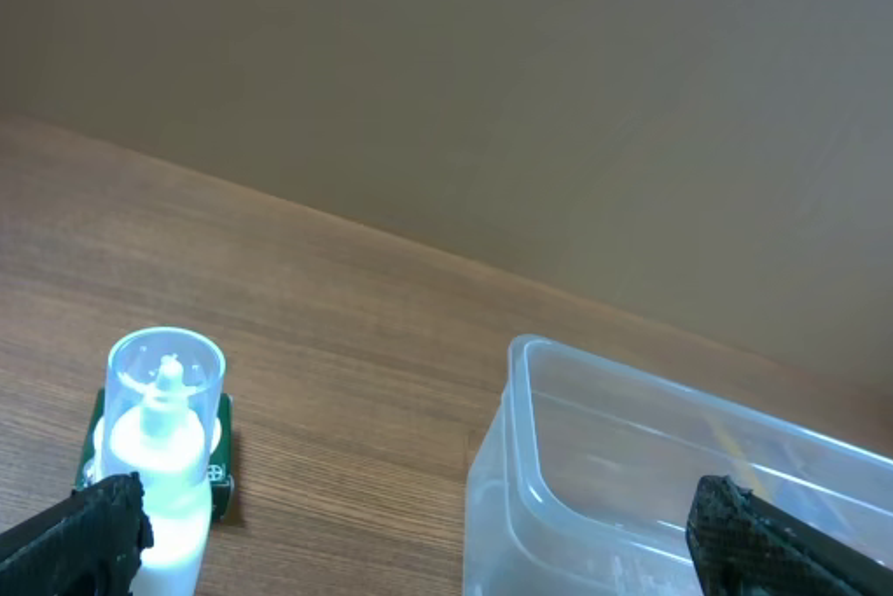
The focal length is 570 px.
In which lateral direction, left or right, does the green box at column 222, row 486 sit relative to the gripper?
left
Robot self-check: advance 52mm in gripper direction; still short of the green box?
Yes
